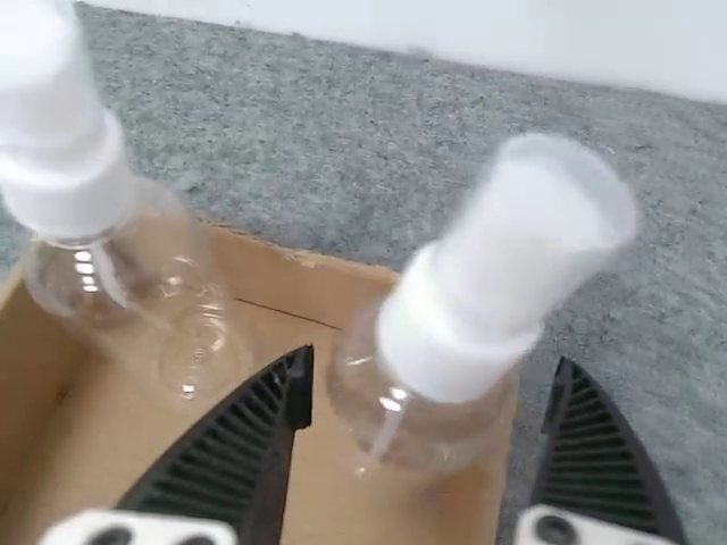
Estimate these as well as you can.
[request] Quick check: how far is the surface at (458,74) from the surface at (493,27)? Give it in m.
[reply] 0.041 metres
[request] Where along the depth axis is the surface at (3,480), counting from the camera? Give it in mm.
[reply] 231 millimetres
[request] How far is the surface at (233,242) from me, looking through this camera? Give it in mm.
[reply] 247 millimetres
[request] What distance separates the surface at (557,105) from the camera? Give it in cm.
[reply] 40.2 centimetres
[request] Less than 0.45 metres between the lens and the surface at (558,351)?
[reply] yes
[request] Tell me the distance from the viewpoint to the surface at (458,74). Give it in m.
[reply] 0.410 metres
